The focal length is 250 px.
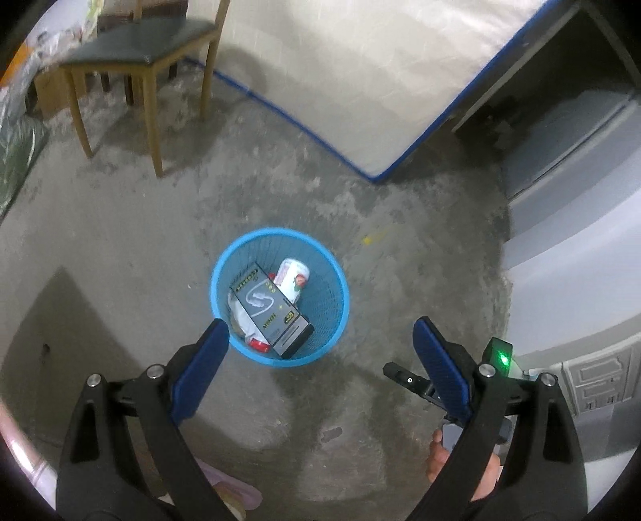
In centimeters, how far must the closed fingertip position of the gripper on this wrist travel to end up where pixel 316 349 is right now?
30.3

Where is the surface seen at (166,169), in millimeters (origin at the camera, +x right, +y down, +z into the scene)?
(-498, -273, 635)

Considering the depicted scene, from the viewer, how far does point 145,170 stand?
60.2 centimetres

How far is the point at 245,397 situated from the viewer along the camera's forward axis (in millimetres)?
496

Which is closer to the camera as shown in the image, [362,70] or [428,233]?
[362,70]

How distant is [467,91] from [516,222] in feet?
4.793

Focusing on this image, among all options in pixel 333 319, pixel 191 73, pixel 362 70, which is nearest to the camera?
pixel 333 319

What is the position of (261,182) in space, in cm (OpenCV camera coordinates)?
(-19.8, -23.7, 75.5)

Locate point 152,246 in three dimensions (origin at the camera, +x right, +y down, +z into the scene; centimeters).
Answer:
(-45.1, -2.4, 54.2)

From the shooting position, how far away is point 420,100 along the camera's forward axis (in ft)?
2.083

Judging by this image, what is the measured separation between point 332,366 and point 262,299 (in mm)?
308

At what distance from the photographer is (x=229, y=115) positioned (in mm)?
821

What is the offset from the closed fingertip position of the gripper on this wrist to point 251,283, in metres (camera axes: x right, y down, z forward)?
(-0.141, 0.022, 0.343)

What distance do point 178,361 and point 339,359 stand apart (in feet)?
2.001

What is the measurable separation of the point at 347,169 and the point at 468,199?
2.941 ft

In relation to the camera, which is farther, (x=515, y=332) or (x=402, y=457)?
(x=515, y=332)

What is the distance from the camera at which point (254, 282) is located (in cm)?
47.4

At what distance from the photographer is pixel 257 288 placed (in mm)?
461

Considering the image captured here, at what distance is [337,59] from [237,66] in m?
0.501

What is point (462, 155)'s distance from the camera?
5.192 ft

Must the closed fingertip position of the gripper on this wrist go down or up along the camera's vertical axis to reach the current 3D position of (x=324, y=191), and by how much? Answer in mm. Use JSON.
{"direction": "up", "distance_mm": 258}

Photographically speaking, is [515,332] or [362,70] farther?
[515,332]

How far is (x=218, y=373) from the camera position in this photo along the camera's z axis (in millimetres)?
495

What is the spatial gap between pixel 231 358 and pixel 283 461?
1.009ft

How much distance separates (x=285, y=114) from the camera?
914 millimetres

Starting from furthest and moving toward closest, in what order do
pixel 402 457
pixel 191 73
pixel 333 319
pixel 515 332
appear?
pixel 515 332, pixel 191 73, pixel 402 457, pixel 333 319

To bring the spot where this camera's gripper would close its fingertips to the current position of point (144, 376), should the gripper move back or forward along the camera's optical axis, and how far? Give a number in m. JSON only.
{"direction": "back", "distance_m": 0.070}
